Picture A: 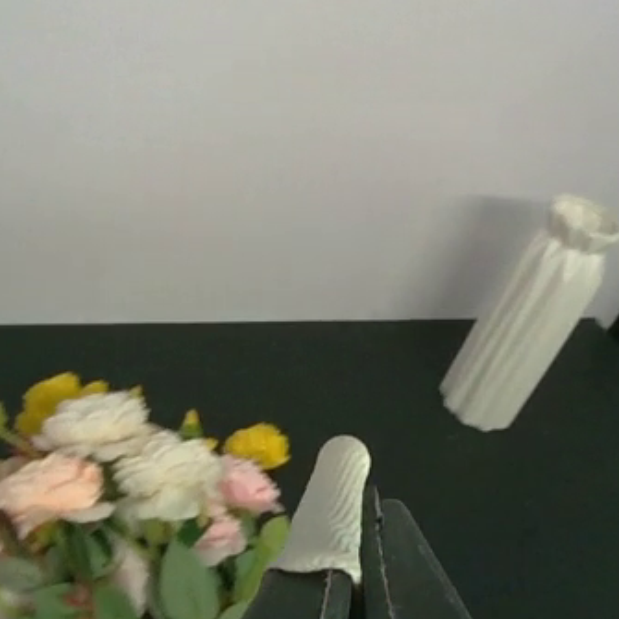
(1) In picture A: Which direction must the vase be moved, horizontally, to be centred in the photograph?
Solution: Left.
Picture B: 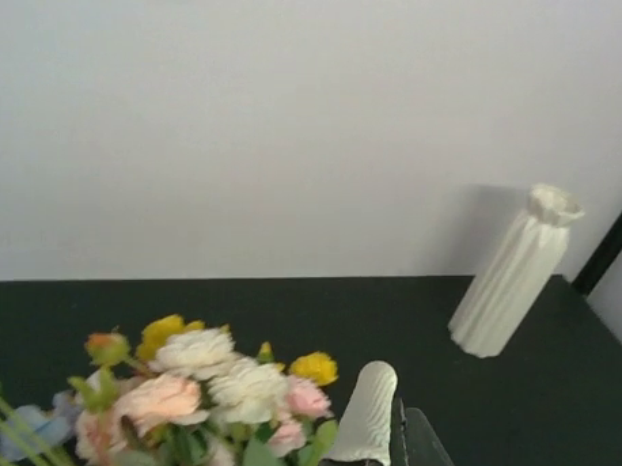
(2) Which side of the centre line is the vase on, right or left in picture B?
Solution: Right.
